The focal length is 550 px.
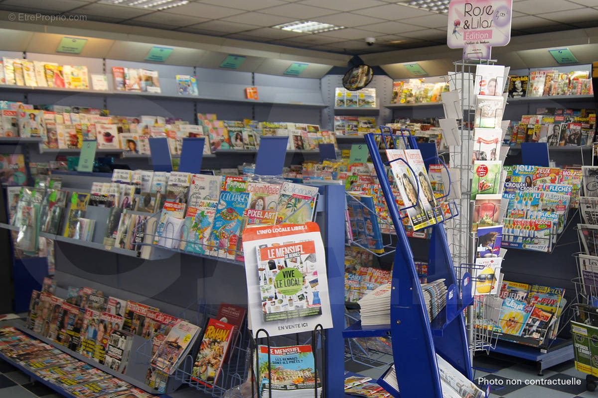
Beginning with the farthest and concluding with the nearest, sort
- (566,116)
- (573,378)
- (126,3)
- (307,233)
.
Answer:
(566,116) > (126,3) > (573,378) > (307,233)

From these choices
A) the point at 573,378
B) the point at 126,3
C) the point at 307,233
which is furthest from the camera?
the point at 126,3

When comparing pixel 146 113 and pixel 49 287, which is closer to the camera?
pixel 49 287

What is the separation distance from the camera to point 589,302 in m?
3.64

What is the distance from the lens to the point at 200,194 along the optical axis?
2674 mm

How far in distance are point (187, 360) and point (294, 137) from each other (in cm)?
546

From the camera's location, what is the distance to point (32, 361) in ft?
11.7

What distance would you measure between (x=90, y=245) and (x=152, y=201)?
0.58 metres

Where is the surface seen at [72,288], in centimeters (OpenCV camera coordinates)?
(-165, 65, 401)

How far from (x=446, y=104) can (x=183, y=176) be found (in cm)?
133

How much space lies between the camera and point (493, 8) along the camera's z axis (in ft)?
8.41

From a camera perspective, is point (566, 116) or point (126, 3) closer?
point (126, 3)

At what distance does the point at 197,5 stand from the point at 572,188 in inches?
151

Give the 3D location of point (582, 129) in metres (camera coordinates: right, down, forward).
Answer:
(3.36, -0.82, 6.53)

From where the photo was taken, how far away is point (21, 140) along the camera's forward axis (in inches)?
209

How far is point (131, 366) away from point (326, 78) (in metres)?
6.78

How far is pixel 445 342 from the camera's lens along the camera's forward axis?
7.73ft

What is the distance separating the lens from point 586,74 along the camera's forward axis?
6629 mm

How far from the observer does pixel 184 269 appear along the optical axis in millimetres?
3041

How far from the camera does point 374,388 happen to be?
2469mm

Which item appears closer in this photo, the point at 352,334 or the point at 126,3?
the point at 352,334

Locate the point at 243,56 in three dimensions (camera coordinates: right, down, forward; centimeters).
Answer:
(-76, -196, 759)

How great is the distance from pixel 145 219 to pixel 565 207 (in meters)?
2.83
